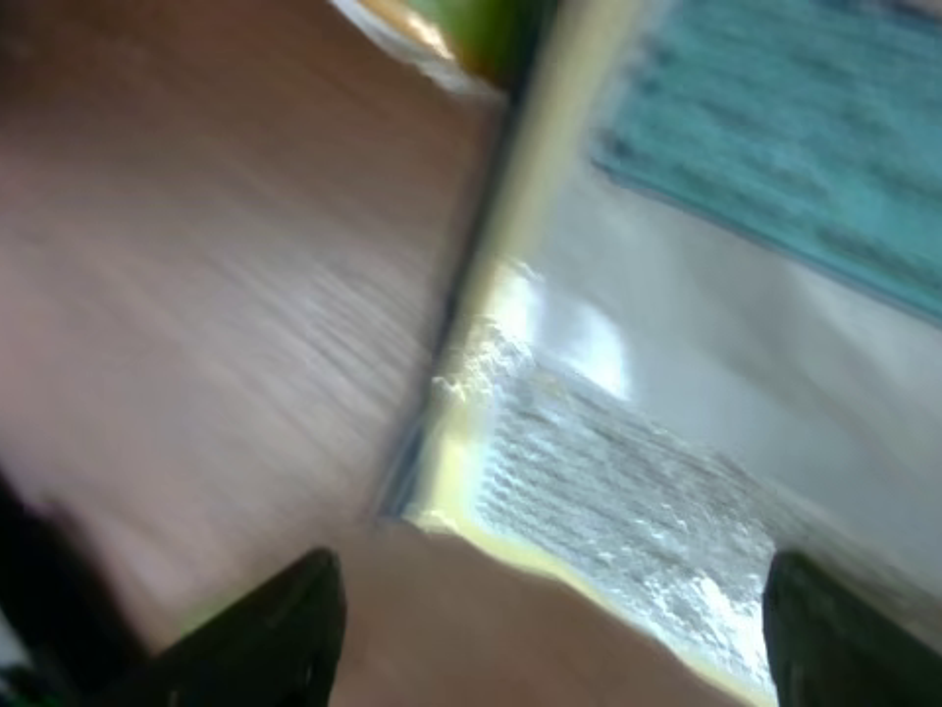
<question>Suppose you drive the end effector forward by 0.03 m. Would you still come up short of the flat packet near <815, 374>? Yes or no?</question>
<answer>Yes</answer>
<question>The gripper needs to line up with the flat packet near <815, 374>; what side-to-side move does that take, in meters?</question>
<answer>To line the gripper up with the flat packet near <815, 374>, it needs to move 0.054 m right.</answer>
